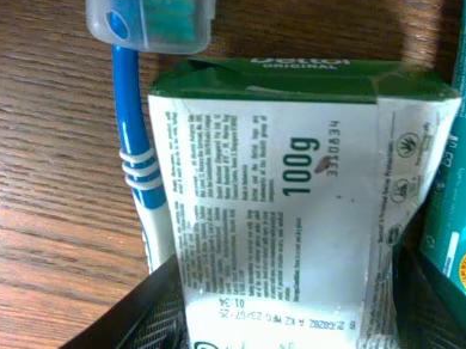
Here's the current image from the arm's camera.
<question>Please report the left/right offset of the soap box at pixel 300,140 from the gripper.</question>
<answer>Right by 4 millimetres.</answer>
